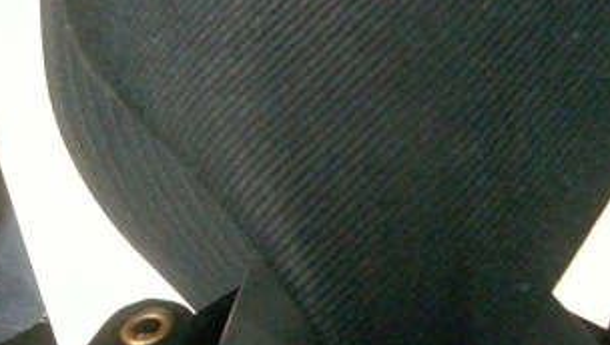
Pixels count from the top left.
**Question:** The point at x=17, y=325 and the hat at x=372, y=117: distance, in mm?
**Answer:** Looks like 509 mm.

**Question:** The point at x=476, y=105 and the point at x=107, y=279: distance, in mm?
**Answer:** Looks like 384 mm.

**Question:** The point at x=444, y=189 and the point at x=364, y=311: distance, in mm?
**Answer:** Looks like 21 mm.

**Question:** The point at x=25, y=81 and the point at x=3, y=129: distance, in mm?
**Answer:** Looks like 45 mm.

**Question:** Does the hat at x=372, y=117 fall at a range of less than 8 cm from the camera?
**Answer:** yep

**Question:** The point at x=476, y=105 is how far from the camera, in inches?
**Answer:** I'd say 2 in.

